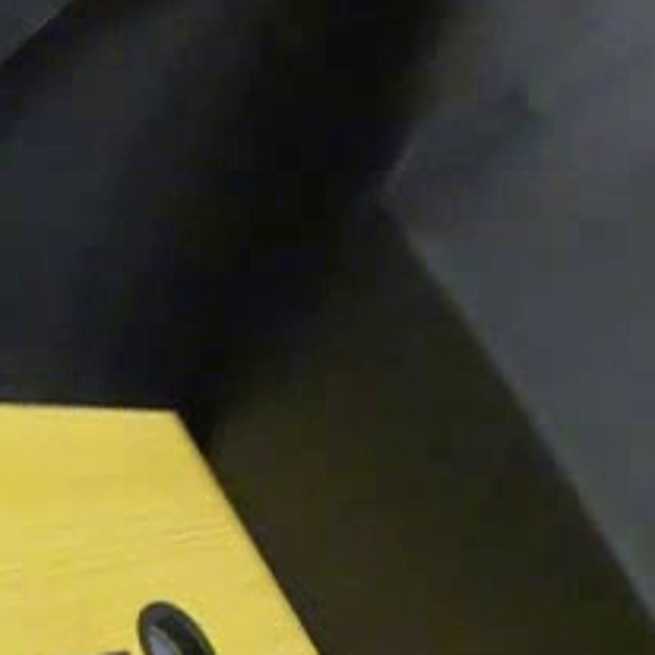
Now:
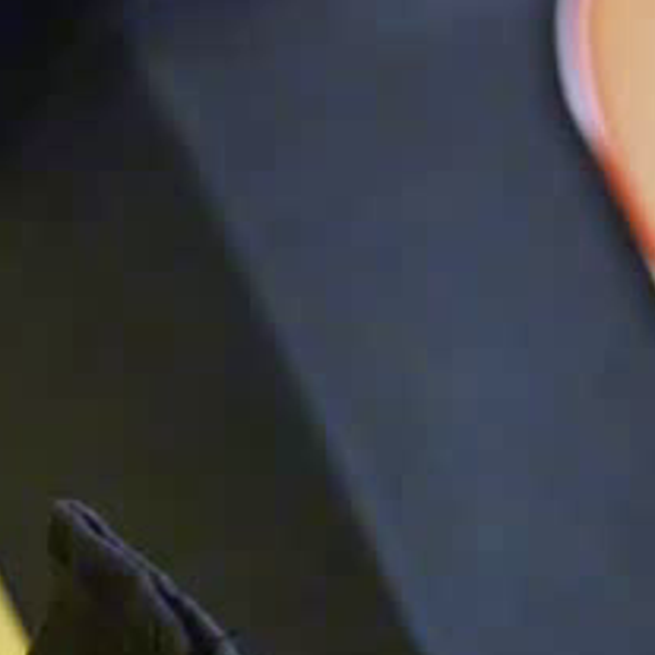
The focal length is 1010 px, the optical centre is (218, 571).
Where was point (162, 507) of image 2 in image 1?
[475, 591]
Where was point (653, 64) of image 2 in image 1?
out of view
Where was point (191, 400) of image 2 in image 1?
[487, 502]
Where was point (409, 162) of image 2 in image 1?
[624, 292]
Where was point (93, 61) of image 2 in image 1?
[360, 237]
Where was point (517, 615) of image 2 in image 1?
out of view
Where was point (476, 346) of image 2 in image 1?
out of view
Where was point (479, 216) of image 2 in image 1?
out of view
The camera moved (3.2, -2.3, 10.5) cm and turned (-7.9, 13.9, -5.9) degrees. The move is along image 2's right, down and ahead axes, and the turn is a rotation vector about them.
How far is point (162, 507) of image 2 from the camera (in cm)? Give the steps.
Same point in image 1: (475, 591)
Lens distortion: too large to triangulate
Estimated depth ~ 42.6 cm
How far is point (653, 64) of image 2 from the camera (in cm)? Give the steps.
Same point in image 1: out of view, so can't triangulate
Estimated depth ~ 33.5 cm
